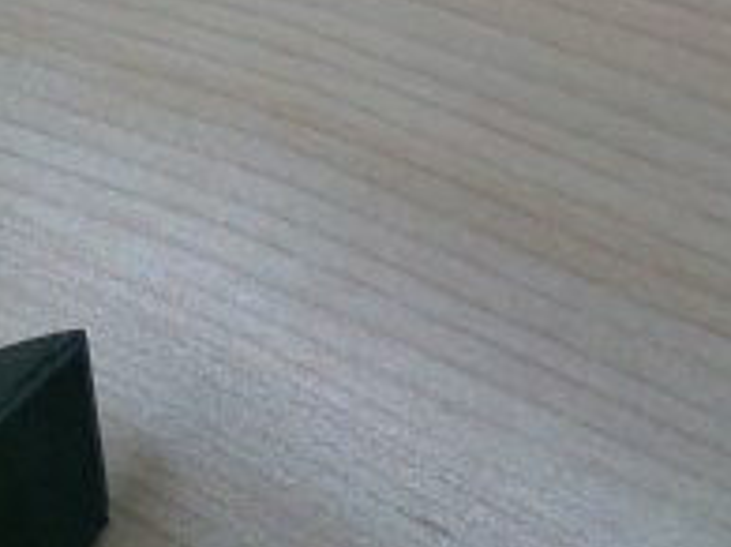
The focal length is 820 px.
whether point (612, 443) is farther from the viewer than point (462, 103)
Nope
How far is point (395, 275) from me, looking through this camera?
About 4.4 inches
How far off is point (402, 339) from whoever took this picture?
About 4.2 inches
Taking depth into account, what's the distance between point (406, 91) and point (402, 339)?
About 1.6 inches
